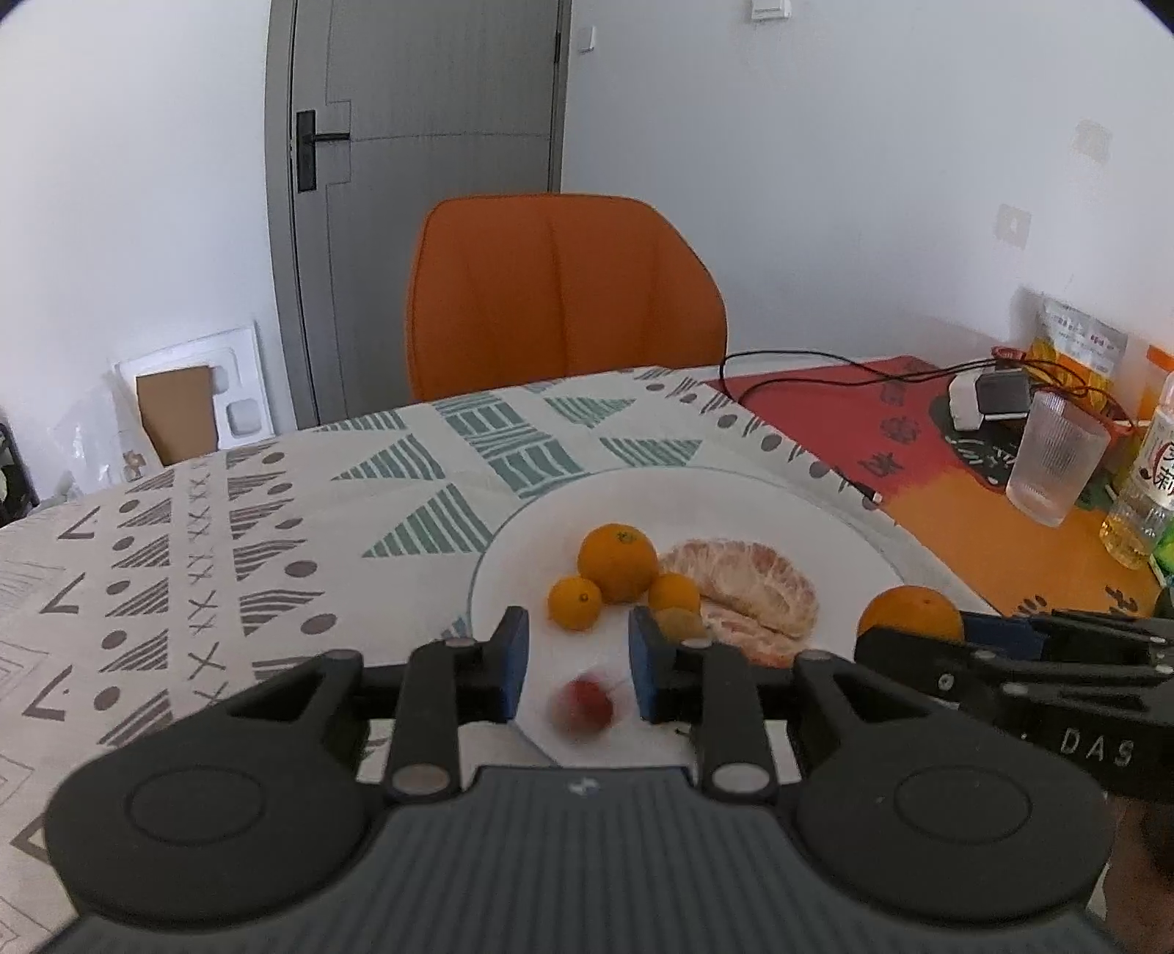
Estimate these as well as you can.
Which is at a greater distance from the camera, the yellow-brown round fruit seen at (617, 558) or the large orange seen at (919, 610)?
The farther one is the yellow-brown round fruit.

Determine the physical width of the yellow-brown round fruit seen at (617, 558).
It measures about 0.038 metres.

Checking: how far is the white plate seen at (674, 505) from my camera right now?
0.295 metres from the camera.

